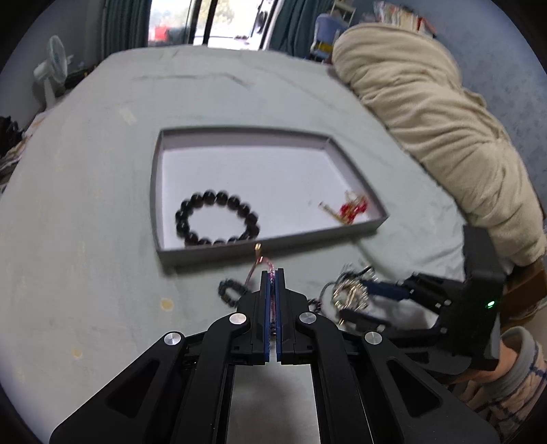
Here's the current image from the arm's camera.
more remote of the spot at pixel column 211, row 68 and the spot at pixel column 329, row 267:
The spot at pixel column 211, row 68.
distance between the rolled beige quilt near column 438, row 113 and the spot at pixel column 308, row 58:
182.4 cm.
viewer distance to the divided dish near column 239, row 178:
Not in the image.
